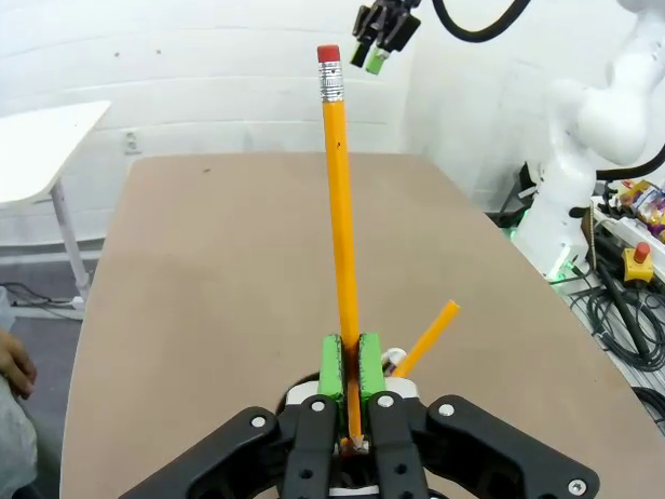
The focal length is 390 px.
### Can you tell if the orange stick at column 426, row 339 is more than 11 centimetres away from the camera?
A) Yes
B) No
A)

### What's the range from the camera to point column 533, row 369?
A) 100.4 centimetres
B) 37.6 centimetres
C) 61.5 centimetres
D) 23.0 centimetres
B)

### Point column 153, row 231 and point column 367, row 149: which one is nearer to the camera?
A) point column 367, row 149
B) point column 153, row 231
B)

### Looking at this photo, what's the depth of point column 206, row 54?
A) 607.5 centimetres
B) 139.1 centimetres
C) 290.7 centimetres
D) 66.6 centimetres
B)

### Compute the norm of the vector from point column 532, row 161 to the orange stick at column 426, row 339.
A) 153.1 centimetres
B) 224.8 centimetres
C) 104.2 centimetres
B)

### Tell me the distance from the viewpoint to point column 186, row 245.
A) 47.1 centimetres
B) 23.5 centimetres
A)

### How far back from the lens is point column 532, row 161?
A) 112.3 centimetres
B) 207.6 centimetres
B)

